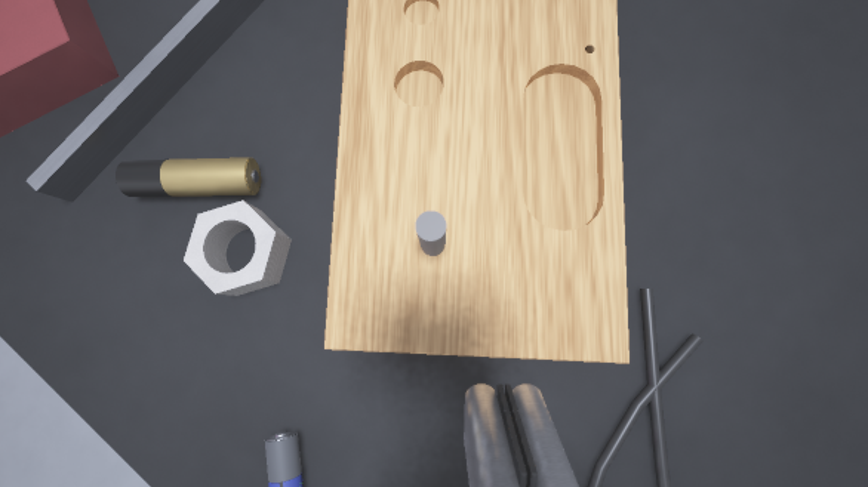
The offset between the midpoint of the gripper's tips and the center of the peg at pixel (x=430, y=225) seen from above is 62 millimetres.
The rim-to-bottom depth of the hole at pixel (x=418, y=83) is 8 millimetres.
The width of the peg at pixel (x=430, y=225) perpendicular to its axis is 11 millimetres.
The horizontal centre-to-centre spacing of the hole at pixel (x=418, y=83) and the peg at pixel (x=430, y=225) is 78 millimetres.
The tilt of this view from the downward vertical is 10 deg.
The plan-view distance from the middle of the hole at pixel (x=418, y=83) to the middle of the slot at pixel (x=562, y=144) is 73 millimetres.
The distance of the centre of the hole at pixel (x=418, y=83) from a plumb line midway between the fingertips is 140 millimetres.
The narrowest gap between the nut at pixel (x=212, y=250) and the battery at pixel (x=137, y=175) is 6 millimetres.
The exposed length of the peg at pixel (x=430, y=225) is 39 millimetres.
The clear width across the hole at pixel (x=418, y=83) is 24 millimetres.
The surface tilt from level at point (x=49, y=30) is 0 deg.
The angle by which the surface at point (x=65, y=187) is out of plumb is 0 deg.
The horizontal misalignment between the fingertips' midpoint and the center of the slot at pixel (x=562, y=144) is 112 millimetres.
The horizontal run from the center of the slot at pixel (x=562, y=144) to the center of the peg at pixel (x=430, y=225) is 75 millimetres.
